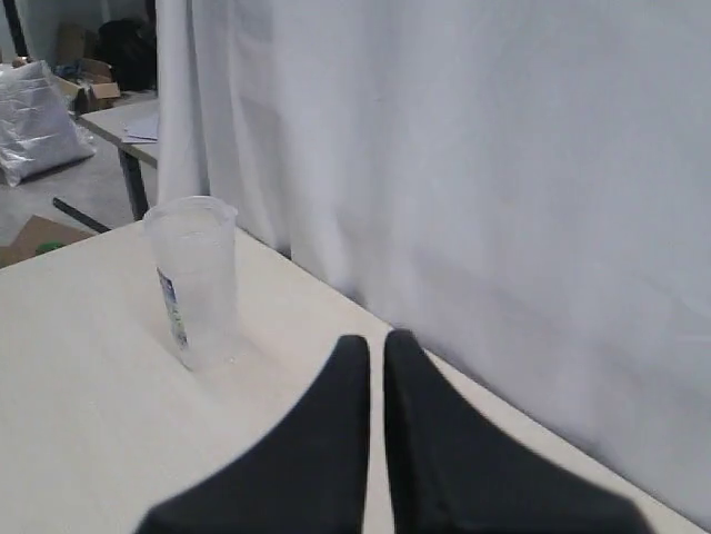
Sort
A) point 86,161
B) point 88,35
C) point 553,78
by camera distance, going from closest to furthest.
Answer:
point 553,78 → point 86,161 → point 88,35

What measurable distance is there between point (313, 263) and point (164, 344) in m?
0.22

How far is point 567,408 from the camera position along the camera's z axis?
21.48 inches

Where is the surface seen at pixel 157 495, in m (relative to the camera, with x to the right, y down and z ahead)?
(-0.171, 0.217, 0.480)

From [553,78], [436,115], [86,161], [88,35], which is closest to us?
[553,78]

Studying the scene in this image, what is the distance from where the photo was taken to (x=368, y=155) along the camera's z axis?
23.87 inches

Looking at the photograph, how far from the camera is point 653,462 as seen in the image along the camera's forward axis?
49.5 cm

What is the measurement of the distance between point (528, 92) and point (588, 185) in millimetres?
90

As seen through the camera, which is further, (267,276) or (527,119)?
(267,276)

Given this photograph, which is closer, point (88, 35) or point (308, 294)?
point (308, 294)

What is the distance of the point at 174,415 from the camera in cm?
55.3

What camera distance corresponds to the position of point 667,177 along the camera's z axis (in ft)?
1.32

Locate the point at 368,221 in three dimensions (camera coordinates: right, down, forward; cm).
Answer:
(1.7, -2.8, 65.2)

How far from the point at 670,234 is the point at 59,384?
592 mm

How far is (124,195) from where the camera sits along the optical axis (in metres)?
2.76

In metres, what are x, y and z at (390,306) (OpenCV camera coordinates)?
(0.045, 0.077, 0.685)

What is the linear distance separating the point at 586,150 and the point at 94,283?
0.62 meters

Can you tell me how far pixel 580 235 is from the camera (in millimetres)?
467

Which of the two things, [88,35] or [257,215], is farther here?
[88,35]

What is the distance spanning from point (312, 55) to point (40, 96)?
9.048 ft

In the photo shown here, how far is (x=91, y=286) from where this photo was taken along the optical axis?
72.6cm

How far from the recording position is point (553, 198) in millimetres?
473

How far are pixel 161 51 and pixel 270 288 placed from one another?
35.2 centimetres
